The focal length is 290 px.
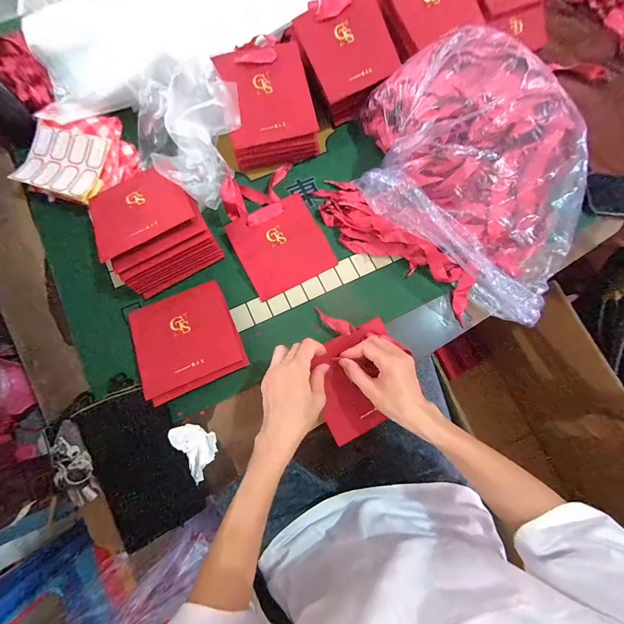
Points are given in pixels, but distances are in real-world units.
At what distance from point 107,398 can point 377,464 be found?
441mm

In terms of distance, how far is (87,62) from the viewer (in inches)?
21.42

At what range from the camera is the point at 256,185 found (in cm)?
51.7

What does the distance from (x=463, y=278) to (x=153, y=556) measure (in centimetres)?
93.6

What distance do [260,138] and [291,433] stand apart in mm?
432

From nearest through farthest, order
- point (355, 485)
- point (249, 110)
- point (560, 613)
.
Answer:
point (560, 613), point (249, 110), point (355, 485)

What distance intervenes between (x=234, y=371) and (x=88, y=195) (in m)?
0.36

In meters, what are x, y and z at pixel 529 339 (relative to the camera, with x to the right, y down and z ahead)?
(0.561, 0.072, 0.747)

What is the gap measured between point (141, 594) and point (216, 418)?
0.43 metres

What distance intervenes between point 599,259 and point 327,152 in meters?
0.54

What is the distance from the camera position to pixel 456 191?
0.41 m

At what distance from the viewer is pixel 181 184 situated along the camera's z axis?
431mm

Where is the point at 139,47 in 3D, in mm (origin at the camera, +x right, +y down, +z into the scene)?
(-339, -519, 568)

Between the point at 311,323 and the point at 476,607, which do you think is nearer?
the point at 476,607

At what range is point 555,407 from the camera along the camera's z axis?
0.66 m

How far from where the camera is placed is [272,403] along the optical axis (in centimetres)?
33.7

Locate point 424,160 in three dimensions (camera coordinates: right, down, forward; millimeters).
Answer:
(154, -208, 397)

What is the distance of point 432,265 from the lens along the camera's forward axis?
45.1 centimetres

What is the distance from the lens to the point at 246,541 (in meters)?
0.29

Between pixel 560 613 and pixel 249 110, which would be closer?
pixel 560 613

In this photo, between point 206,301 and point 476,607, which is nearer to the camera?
point 476,607

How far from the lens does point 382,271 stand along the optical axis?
481mm

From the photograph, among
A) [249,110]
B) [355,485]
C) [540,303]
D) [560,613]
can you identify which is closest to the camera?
[560,613]
